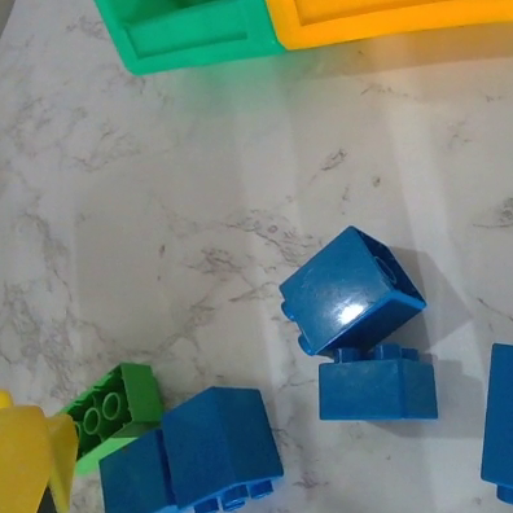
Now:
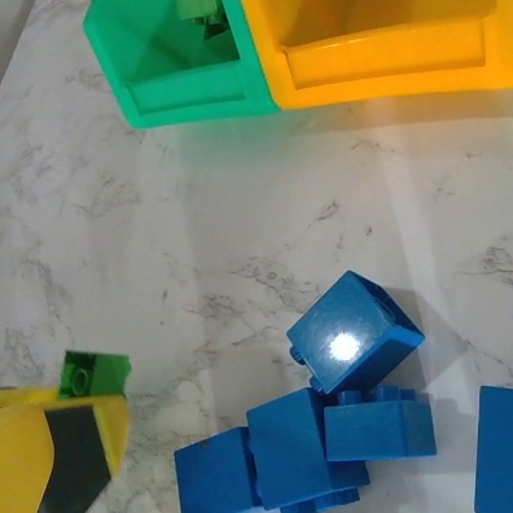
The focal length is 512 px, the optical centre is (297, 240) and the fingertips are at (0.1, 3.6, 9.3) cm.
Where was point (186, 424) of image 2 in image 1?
[181, 382]
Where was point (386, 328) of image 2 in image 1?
[385, 290]
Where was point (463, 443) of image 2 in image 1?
[468, 407]
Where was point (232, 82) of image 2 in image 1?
[234, 19]
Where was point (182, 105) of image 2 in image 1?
[181, 47]
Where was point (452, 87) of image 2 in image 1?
[474, 18]
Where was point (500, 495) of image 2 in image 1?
[509, 461]
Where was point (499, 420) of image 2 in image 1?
[511, 380]
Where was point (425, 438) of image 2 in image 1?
[426, 400]
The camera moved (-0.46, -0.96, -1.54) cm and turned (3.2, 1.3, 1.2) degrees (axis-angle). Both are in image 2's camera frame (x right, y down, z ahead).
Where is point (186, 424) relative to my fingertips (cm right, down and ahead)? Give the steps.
In image 1: (181, 382)
Lens distortion: small
With the camera's turn undone = (181, 382) rotated by (-3.2, -1.3, -1.2) degrees = (170, 417)
Disparity in x = 170 - 186 = -16 px
Pixels from centre = 170 - 297 = -127 px
Depth = (focal length · move right - pixels from centre · move ahead) / disparity = (512 · (-0.46) - (-127) · (-1.54)) / (-16) = (-235.52 - 195.58) / (-16) = -431.1 / (-16) = 26.9 cm
Right of the camera = (x - centre x) · depth / focal length = (186 - 297) · 26.9 / 512 = -5.8 cm
Down from the camera = (y - centre y) · depth / focal length = (424 - 240) · 26.9 / 512 = 9.7 cm
Offset = (right, down, depth) - fingertips = (-5.8, 9.7, 26.9) - (0.1, 3.6, 9.3) = (-5.9, 6.1, 17.6) cm
Between the fingers? no
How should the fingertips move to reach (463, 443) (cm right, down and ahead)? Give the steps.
In image 1: (468, 407)
Lens distortion: small
With the camera's turn undone = (468, 407) rotated by (-3.2, -1.3, -1.2) degrees = (462, 434)
Disparity in y = 434 - 443 = -9 px, too small to triangulate
Estimated depth ≈ 19.0 cm
Right of the camera = (x - centre x) · depth / focal length = (463 - 297) · 19.0 / 512 = 6.2 cm
Down from the camera = (y - centre y) · depth / focal length = (443 - 240) · 19.0 / 512 = 7.5 cm
Offset = (right, down, depth) - fingertips = (6.2, 7.5, 19.0) - (0.1, 3.6, 9.3) = (6.1, 3.9, 9.7) cm
Between the fingers? no
